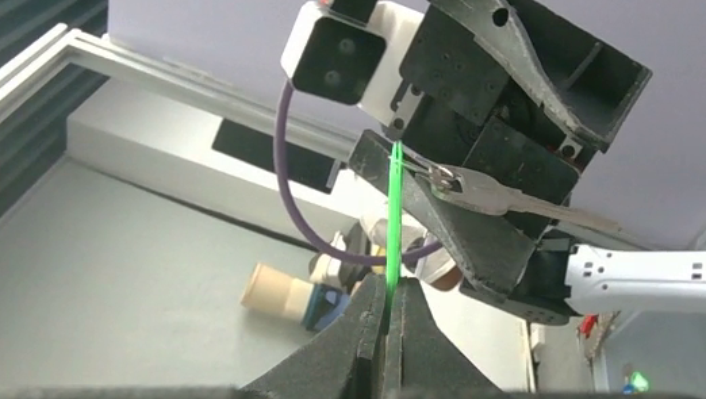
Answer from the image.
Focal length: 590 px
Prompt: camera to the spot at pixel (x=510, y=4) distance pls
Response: around 23.7 cm

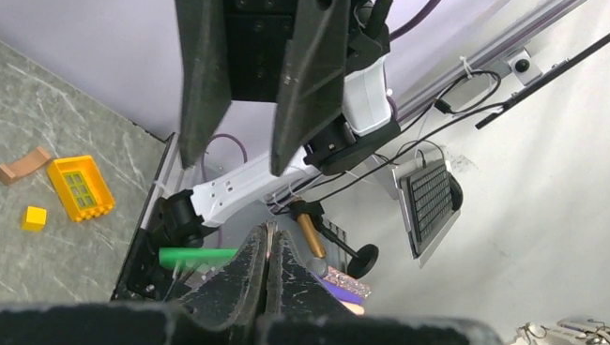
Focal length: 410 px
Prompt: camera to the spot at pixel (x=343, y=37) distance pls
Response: around 20.8 cm

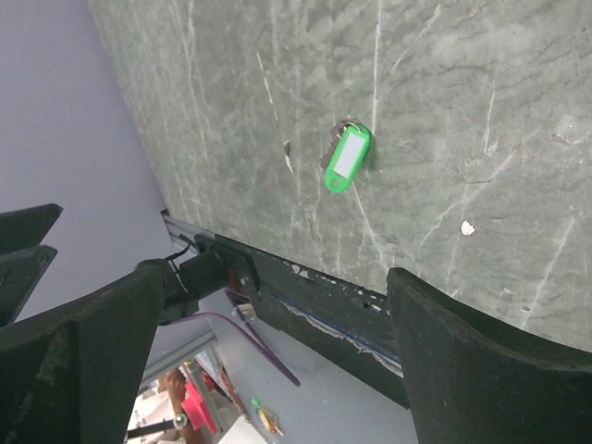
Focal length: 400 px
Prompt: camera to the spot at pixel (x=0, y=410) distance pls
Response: around 6.4 cm

